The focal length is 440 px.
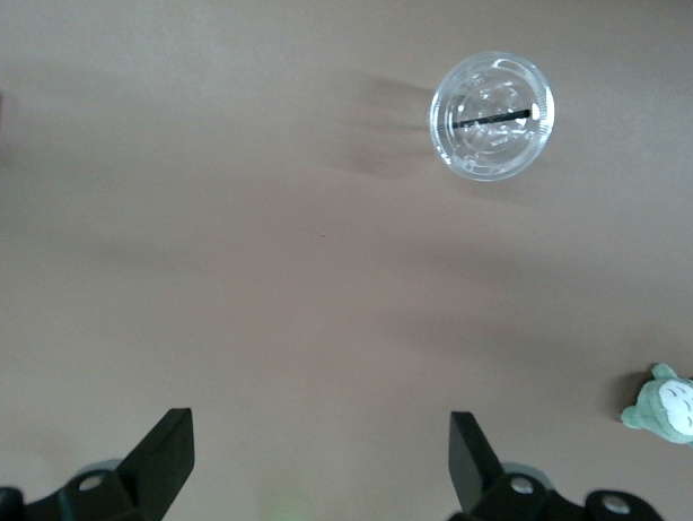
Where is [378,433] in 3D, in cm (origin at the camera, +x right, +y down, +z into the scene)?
(4.4, 23.6, 59.3)

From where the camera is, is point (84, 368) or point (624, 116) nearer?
point (624, 116)

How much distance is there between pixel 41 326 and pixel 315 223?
38.3 centimetres

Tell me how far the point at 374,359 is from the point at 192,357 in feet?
0.777

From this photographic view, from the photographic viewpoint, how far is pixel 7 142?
50.4 centimetres

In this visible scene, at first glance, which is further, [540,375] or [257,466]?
[257,466]

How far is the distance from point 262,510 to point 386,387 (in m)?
0.274

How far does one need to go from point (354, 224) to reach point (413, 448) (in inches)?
12.71

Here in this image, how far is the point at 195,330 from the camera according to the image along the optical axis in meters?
0.560

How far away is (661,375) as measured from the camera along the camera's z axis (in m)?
0.542

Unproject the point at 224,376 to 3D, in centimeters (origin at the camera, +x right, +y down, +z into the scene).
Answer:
(-16.2, 15.4, 57.8)

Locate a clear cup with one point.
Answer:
(490,115)

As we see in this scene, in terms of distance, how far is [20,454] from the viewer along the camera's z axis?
623 mm

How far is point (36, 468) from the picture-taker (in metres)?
0.629

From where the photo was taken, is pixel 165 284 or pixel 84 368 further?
pixel 84 368

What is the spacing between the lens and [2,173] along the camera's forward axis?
0.514 meters

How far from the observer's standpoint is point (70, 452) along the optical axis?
2.033ft

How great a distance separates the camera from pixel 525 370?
1.836 ft
